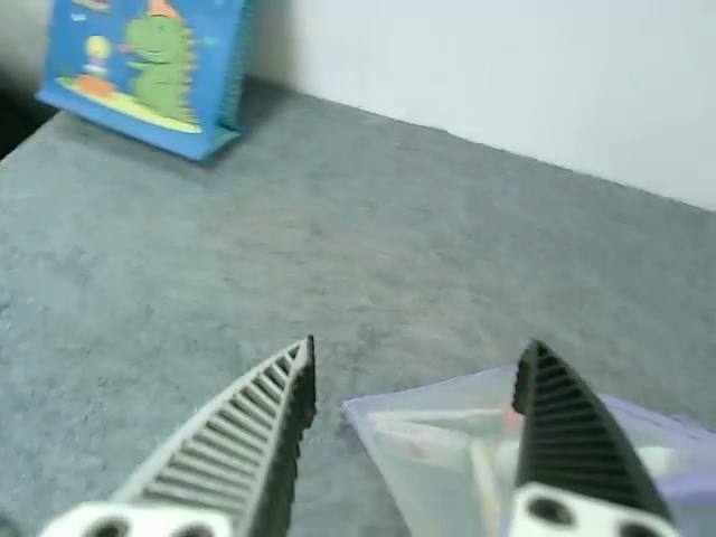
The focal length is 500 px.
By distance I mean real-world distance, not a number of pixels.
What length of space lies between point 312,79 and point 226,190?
6.88 inches

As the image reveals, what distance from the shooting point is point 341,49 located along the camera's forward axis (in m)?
0.518

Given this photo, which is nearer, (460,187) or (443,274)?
(443,274)

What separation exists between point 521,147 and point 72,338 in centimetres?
44.8

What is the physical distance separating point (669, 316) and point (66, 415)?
1.532ft

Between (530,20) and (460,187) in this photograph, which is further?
(460,187)

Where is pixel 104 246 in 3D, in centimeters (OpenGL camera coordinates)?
(-21.0, 1.9, -42.5)

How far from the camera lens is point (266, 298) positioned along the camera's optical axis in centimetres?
40.6

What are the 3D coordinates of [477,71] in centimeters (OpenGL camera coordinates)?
(11.6, 19.0, -48.6)

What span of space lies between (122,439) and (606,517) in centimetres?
33.2

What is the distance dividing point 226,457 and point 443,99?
1.612ft

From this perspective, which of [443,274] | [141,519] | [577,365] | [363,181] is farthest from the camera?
[363,181]

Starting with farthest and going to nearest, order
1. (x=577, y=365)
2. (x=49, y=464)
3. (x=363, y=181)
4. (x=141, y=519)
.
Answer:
(x=363, y=181) > (x=577, y=365) > (x=49, y=464) > (x=141, y=519)

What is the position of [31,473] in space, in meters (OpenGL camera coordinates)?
(-0.204, -0.129, -0.317)

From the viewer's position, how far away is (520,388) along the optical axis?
117 mm

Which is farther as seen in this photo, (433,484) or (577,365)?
(577,365)

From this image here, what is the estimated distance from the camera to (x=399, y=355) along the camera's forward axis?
0.385m

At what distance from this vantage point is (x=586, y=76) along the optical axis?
1.494 ft

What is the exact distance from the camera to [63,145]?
490 millimetres

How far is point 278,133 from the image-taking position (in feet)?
1.723

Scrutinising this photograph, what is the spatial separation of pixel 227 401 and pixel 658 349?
0.404 metres

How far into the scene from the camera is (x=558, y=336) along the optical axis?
1.328ft

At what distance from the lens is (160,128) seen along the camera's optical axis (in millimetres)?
473
